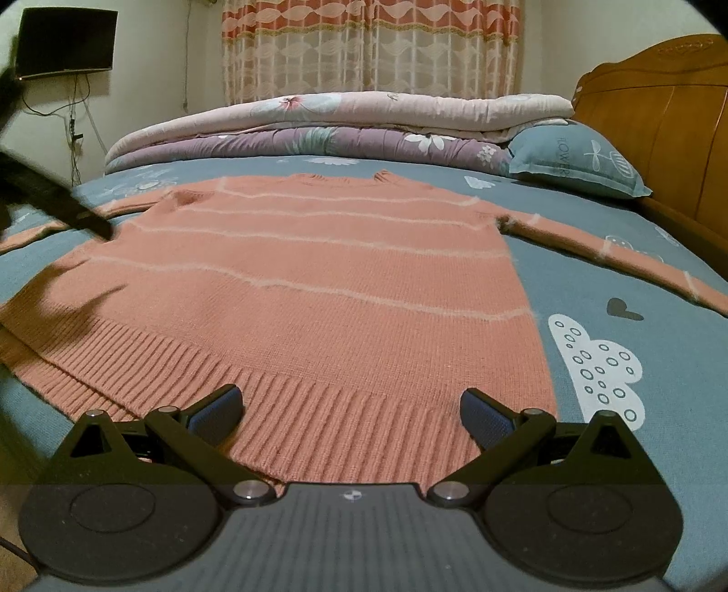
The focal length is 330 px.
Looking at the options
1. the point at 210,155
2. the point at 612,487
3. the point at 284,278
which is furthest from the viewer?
the point at 210,155

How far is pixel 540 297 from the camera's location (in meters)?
0.244

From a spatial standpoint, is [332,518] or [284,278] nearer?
[332,518]

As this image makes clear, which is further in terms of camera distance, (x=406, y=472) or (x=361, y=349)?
(x=361, y=349)

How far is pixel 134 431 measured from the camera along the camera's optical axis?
7.7cm

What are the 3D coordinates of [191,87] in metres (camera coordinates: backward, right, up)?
(-2.111, -1.321, 1.859)

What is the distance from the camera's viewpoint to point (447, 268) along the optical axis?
0.259 metres

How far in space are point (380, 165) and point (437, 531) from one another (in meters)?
0.872

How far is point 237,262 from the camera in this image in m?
0.263

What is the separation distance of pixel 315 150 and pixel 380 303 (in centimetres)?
91.0

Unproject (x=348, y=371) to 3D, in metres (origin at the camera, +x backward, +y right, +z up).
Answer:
(-0.165, -0.002, -0.028)

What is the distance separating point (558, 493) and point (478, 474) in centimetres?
1.8

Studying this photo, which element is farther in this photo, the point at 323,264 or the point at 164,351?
the point at 323,264

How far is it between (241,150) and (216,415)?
111.3 cm

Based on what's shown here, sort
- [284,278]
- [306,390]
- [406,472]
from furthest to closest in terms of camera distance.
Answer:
[284,278] → [306,390] → [406,472]

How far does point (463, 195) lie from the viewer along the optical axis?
50.7 cm

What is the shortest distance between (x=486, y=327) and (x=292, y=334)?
115 mm

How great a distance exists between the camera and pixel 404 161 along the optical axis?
925 mm

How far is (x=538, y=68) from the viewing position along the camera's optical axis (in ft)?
5.650

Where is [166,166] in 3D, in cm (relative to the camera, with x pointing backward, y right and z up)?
(-92.6, -61.5, 48.4)

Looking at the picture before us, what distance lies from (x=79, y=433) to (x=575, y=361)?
0.790 feet

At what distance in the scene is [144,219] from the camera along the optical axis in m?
0.372

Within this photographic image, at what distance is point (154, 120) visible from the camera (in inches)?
73.37
